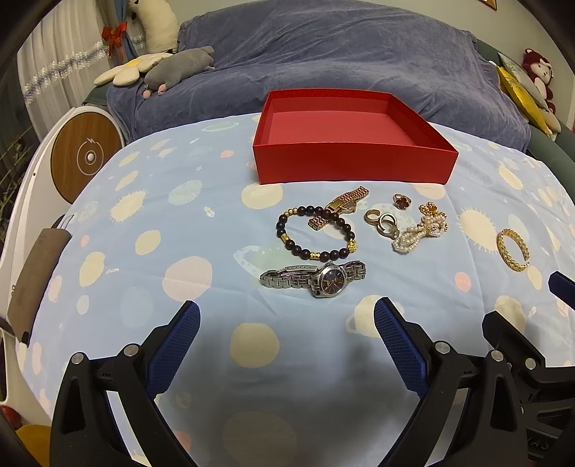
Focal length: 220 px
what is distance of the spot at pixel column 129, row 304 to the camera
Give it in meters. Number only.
0.160
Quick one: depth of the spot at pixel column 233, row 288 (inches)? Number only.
6.6
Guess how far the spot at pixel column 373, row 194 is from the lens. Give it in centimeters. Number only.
22.2
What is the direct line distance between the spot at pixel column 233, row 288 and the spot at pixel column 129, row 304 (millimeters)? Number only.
105
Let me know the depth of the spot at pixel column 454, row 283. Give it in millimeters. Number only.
150
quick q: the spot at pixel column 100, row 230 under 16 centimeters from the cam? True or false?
False.
